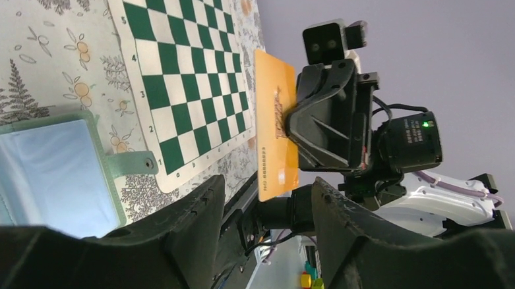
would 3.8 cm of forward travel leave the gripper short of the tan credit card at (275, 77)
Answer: Yes.
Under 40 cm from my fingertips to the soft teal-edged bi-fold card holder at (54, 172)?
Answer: Yes.
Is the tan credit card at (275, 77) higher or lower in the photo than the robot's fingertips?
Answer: Higher.
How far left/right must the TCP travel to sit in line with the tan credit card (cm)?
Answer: 0.5 to the right
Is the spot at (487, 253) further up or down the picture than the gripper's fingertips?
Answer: Down.
